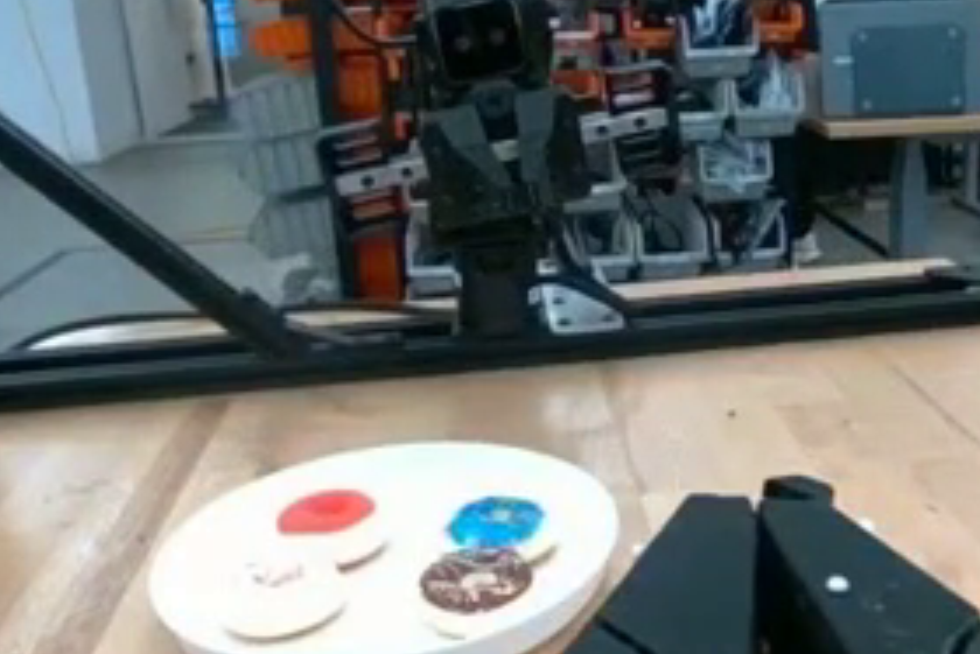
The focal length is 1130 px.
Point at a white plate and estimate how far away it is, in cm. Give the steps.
Pixel: (390, 645)
Edges: (154, 610), (616, 533)
Size in pixels = sqrt((616 - 154)^2 + (610 - 533)^2) = 468 px
Physical size: about 18.8 cm
Depth = focal length * physical size / size in pixels = 1130 * 18.8 / 468 = 45.4 cm
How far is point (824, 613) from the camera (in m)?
0.077
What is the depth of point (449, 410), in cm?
68.7
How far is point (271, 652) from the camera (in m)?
0.413
